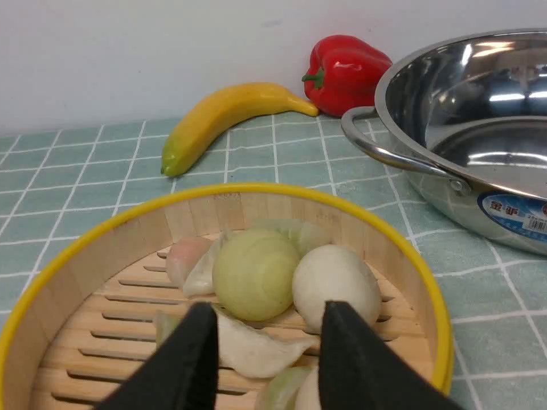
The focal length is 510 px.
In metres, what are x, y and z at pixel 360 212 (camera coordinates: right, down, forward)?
(0.053, 0.004, 0.311)

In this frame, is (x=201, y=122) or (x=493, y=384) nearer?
(x=493, y=384)

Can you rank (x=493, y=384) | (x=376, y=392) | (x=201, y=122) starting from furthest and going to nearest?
1. (x=201, y=122)
2. (x=493, y=384)
3. (x=376, y=392)

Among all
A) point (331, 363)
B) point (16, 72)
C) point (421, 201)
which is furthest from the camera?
point (16, 72)

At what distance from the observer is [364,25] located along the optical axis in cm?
52.7

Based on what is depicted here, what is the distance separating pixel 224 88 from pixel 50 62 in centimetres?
18.1

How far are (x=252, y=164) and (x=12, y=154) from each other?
259mm

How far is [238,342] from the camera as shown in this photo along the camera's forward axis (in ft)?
0.847

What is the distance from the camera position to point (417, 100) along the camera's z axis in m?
0.450

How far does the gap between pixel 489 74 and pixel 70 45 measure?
40.4 cm

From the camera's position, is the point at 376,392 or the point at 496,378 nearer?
the point at 376,392

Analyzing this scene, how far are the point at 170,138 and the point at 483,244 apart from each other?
0.279m

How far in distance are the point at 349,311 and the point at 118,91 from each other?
1.646 ft

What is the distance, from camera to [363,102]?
506 mm

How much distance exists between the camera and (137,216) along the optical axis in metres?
0.327

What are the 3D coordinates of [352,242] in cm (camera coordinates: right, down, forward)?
(5.0, 2.4, 32.4)

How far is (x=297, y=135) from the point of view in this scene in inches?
19.93

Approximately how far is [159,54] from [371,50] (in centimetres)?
21.4

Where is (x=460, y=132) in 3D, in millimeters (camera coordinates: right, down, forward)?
(166, -65, 467)

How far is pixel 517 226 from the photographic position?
1.035ft

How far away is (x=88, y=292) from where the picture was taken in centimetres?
31.8

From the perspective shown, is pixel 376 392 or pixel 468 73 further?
pixel 468 73

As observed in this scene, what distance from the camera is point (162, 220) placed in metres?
0.338
